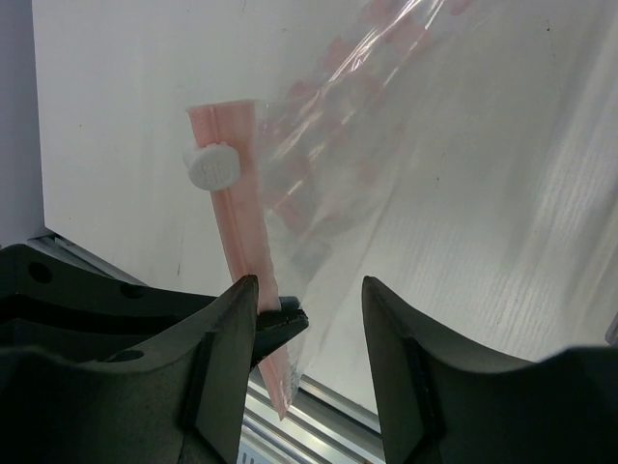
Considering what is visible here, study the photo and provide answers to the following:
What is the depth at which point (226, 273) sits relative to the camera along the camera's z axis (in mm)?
391

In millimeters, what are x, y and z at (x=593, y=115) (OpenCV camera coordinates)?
(164, -70, 218)

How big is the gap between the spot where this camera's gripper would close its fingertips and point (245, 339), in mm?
35

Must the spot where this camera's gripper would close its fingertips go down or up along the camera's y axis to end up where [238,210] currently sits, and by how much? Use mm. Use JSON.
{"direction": "up", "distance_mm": 29}

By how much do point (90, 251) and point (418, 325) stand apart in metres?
0.529

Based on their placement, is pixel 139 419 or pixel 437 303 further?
pixel 437 303

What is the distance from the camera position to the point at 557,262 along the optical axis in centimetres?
24.3

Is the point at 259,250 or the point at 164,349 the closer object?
the point at 164,349

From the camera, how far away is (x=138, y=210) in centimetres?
44.0

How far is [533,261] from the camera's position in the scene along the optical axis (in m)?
0.250

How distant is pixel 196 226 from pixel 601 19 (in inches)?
14.09

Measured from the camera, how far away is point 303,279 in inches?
13.44

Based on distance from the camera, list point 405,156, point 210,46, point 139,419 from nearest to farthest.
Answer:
point 139,419 < point 405,156 < point 210,46

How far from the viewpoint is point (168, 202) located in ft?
1.351

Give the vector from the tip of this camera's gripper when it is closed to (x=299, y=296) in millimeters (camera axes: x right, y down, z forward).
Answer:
(-10, 36, 199)

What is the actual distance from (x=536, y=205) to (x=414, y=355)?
0.689 feet

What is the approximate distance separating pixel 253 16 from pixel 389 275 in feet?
0.791

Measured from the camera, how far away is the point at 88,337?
0.389ft

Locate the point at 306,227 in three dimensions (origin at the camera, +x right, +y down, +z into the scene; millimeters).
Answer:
(-5, -7, 329)

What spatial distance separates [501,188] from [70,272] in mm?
245

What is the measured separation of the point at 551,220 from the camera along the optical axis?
9.44 inches

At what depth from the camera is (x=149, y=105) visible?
0.394 meters

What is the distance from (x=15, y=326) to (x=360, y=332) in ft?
0.862

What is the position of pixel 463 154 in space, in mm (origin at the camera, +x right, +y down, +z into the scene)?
(103, -56, 257)

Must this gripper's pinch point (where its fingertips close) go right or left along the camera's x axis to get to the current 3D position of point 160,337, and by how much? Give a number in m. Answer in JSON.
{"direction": "left", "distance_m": 0.034}

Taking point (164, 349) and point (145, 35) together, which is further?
point (145, 35)

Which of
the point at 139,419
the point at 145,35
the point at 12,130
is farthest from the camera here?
the point at 12,130
